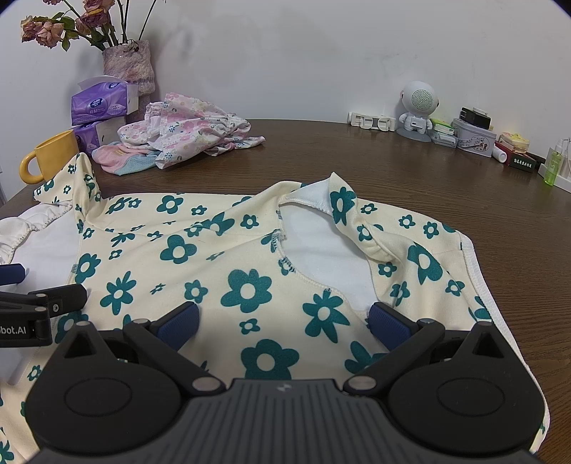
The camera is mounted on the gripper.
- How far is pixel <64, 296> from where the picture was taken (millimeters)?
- The depth is 130 millimeters.
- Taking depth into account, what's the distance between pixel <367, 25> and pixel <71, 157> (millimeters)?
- About 676 millimeters, straight-line.
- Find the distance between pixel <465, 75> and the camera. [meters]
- About 0.440 meters.
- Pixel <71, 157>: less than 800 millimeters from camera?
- yes
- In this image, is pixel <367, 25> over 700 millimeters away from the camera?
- no
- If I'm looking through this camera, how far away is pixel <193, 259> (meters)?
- Pixel <193, 259> sits about 0.190 meters away.
